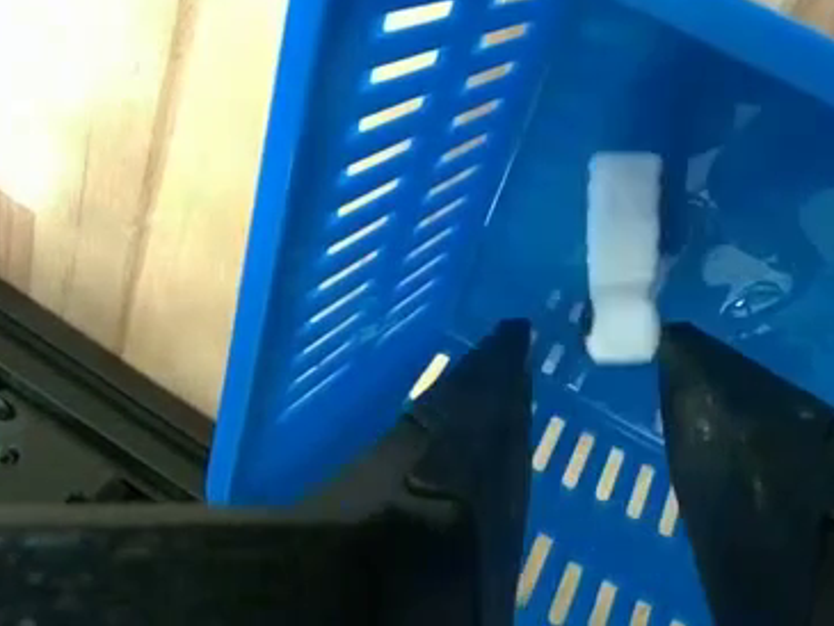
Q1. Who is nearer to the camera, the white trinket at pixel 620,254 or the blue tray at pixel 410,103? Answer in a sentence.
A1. Between the white trinket at pixel 620,254 and the blue tray at pixel 410,103, the one closer to the camera is the blue tray.

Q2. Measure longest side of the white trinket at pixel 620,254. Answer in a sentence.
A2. The longest visible dimension of the white trinket at pixel 620,254 is 36 mm.

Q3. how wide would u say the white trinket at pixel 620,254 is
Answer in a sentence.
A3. From the image, the width of the white trinket at pixel 620,254 is estimated at 12 mm.

